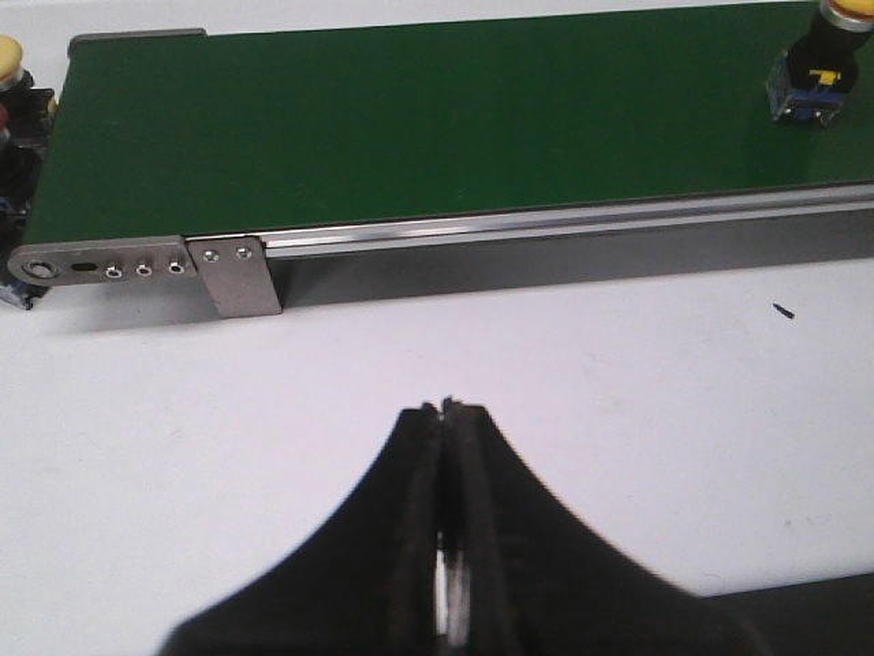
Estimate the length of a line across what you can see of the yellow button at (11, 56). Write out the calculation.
Actual span: about 2.1 cm
Endpoints: (11, 37), (11, 75)
Span in pixels = 75 - 37 = 38 px
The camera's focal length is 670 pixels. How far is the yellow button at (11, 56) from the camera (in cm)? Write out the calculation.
Depth = focal length * actual span / span in pixels = 670 * 2.1 / 38 = 37.0 cm
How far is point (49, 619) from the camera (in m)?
0.29
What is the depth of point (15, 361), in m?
0.35
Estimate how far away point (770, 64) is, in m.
0.39
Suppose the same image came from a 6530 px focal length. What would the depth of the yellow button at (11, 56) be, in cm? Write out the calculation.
Depth = focal length * actual span / span in pixels = 6530 * 2.1 / 38 = 360.9 cm
